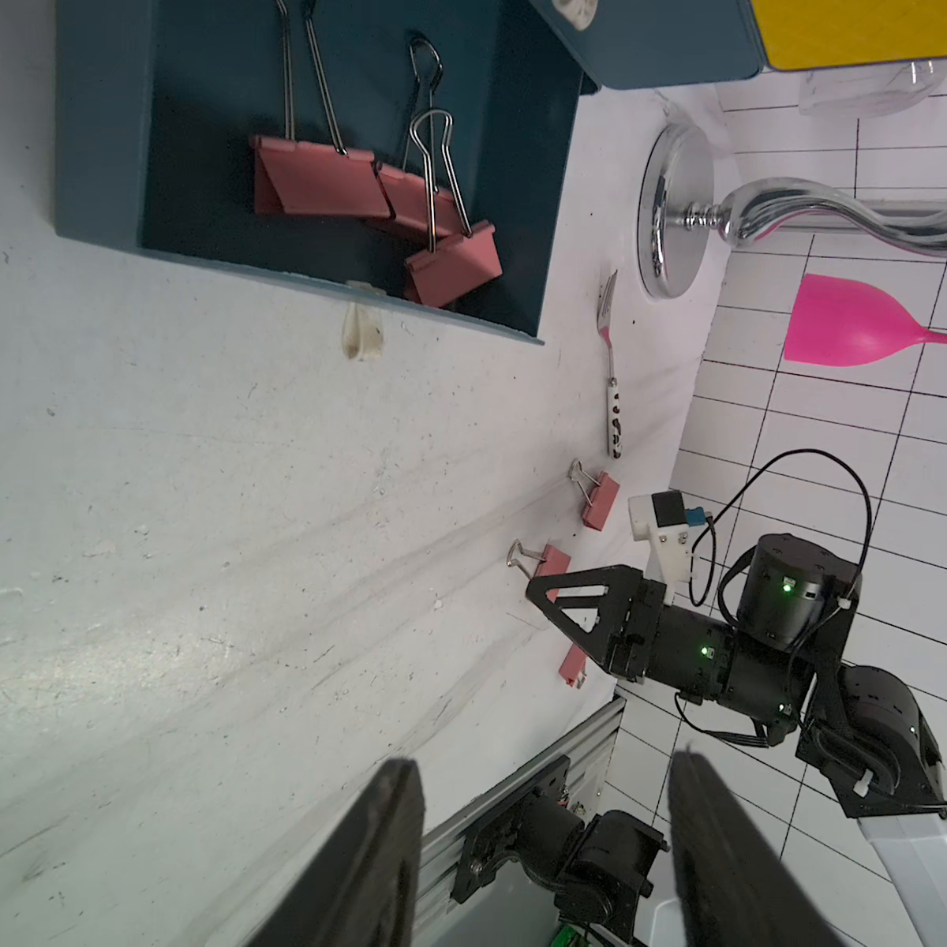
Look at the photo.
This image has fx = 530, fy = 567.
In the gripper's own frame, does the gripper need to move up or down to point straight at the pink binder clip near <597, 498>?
down
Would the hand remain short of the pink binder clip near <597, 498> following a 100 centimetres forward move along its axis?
no
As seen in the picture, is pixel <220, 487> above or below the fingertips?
above
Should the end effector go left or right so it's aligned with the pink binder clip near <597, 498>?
right
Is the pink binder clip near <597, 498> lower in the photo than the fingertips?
no
